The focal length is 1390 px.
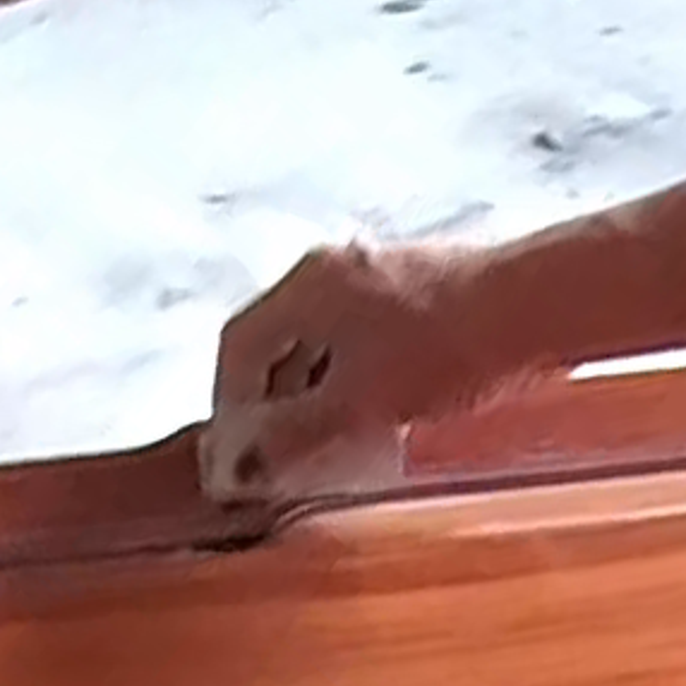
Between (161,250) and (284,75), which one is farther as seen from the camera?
(284,75)

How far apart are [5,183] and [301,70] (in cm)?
30.1

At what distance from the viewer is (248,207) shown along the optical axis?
43.07 inches

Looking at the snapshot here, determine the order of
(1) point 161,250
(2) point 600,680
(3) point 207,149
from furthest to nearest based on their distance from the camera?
(3) point 207,149 > (1) point 161,250 > (2) point 600,680

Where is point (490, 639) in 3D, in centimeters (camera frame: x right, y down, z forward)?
(5.0, 10.0, 47.9)

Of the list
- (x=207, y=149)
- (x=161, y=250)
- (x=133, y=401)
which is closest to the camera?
(x=133, y=401)

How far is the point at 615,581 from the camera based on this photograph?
0.49 m

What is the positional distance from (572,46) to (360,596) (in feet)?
2.92

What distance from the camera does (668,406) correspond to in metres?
0.56

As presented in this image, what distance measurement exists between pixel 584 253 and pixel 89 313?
668 millimetres

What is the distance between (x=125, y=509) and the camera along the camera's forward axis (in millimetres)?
529

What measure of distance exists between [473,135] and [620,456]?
70.8cm

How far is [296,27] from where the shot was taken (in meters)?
1.34

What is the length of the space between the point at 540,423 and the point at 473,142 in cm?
68.3

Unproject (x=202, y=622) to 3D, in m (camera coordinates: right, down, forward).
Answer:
(-0.049, 0.096, 0.485)

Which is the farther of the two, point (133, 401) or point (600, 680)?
point (133, 401)

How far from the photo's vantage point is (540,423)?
549 millimetres

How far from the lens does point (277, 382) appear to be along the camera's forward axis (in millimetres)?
523

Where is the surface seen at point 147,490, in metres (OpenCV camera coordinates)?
(-0.075, 0.056, 0.534)

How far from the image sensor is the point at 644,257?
16.19 inches

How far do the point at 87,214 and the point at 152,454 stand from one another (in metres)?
0.62

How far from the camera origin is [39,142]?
1.22 m

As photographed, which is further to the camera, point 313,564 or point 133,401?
point 133,401
